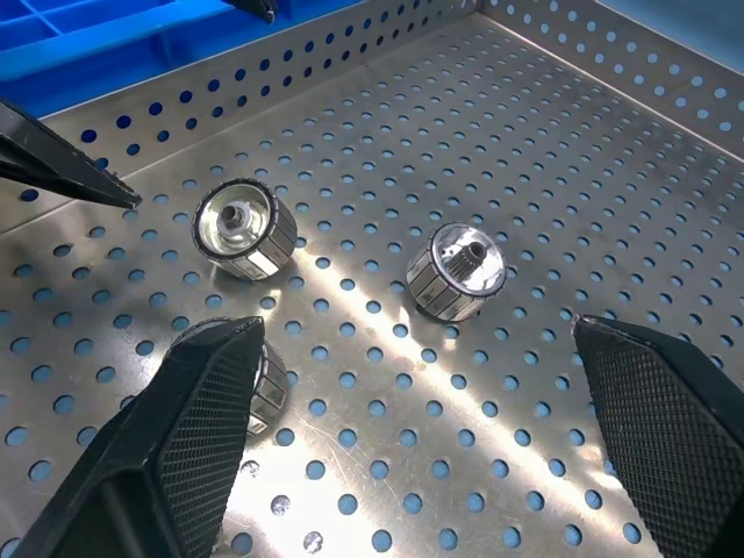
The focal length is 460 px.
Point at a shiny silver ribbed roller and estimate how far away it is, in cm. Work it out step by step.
Position in the image: (458, 270)
Endpoints: (421, 306), (489, 238)
Size in the image = √((489 − 421)² + (306 − 238)²) = 96 px
Real size ≈ 4.4 cm
Depth = focal length × real size ÷ size in the image = 460 × 4.4 ÷ 96 = 21.1 cm
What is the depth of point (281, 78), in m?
0.267
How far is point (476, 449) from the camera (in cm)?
18.3
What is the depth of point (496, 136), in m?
0.296
